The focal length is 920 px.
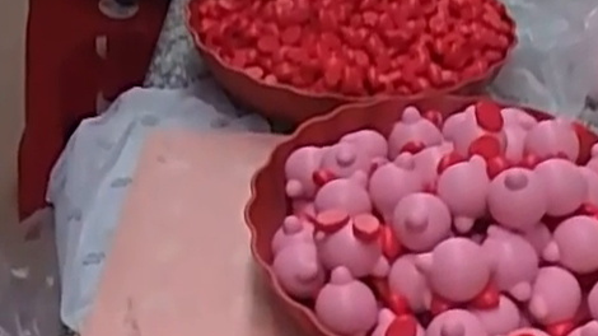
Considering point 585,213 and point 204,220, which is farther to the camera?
point 204,220

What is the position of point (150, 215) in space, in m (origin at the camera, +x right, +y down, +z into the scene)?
(-0.086, 0.028, 0.539)

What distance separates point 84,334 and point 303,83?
0.705ft

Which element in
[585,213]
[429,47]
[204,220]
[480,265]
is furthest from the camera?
[429,47]

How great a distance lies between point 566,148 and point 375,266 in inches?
5.23

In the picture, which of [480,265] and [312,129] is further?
[312,129]

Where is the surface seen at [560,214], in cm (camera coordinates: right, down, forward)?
(13.0, 2.3, 45.2)

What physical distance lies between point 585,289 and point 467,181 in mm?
79

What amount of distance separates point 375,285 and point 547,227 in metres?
0.09

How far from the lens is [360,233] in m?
0.43

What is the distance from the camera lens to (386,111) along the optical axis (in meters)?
0.58

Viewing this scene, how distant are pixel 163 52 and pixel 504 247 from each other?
1.240 feet

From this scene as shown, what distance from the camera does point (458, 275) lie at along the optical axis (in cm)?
42.2

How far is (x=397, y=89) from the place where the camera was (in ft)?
1.95

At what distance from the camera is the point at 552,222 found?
0.45 m

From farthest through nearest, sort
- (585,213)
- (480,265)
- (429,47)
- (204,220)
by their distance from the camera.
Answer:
(429,47) > (204,220) > (585,213) > (480,265)

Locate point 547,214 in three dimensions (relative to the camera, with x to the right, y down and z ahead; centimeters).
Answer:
(12.2, 2.3, 44.4)

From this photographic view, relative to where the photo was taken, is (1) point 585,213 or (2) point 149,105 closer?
(1) point 585,213

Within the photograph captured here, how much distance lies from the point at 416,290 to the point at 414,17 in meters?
0.25

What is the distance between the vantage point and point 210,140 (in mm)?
615

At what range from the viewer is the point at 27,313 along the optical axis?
1.15 meters

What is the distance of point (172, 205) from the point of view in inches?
21.39

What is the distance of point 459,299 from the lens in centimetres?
42.3
